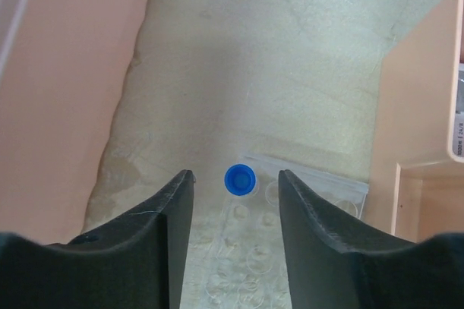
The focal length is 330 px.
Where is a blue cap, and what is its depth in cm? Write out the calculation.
Location: (241, 175)
Endpoints: (224, 179), (255, 179)
Size in the image = 255 - 224 = 31 px
True size ≈ 1.3 cm
Depth = focal length · true size / size in the image = 330 · 1.3 / 31 = 13.8 cm
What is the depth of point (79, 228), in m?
0.213
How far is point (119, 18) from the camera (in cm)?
18.8
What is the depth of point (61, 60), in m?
0.131
